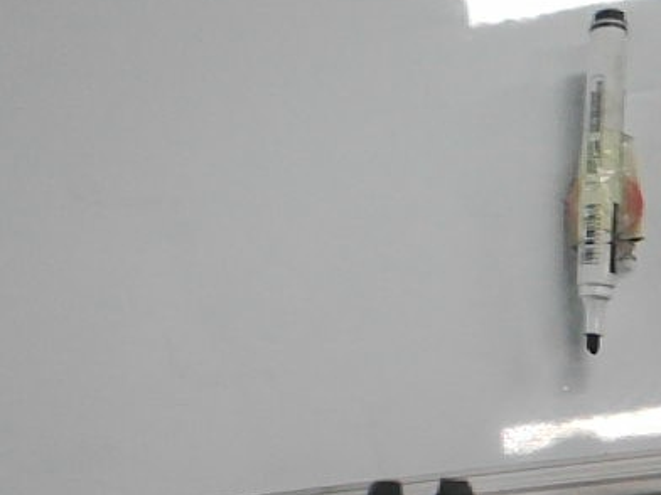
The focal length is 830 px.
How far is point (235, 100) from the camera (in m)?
0.360
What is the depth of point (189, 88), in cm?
36.1
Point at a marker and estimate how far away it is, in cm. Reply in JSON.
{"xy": [599, 179], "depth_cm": 31.8}
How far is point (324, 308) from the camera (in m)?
0.336
